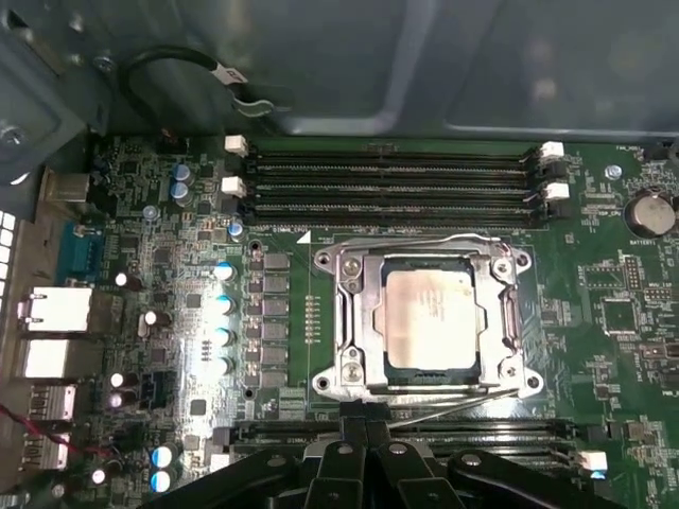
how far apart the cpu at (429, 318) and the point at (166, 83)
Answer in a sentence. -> The point at (166, 83) lies at a distance from the cpu at (429, 318) of about 5.9in.
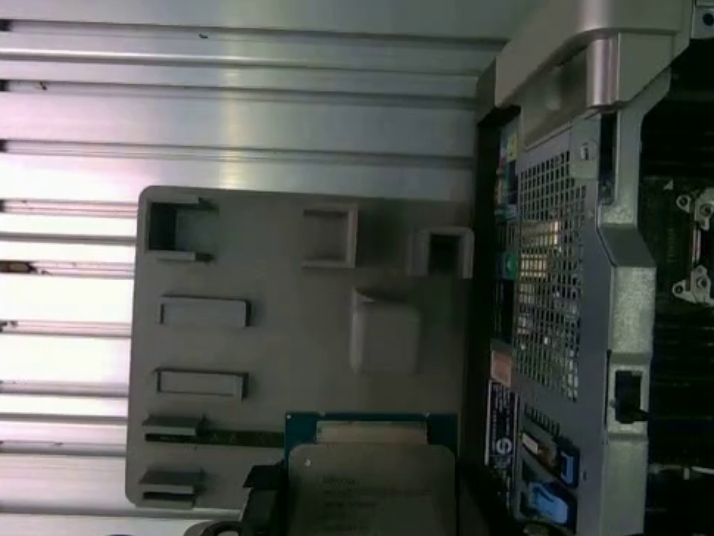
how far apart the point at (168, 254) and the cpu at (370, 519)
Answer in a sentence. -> The cpu at (370, 519) lies at a distance from the point at (168, 254) of about 9.2in.
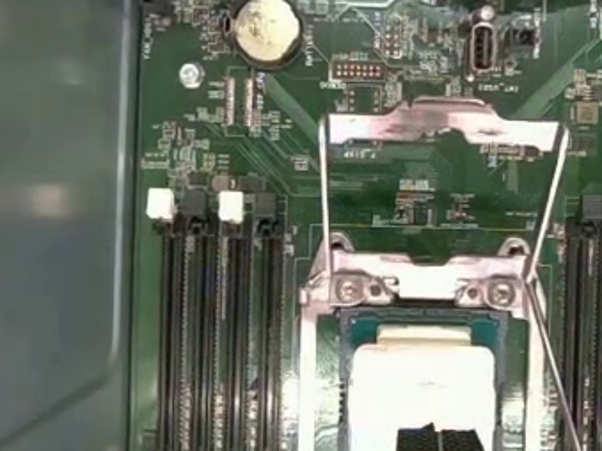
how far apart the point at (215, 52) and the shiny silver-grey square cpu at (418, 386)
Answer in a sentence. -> The shiny silver-grey square cpu at (418, 386) lies at a distance from the point at (215, 52) of about 4.8in.
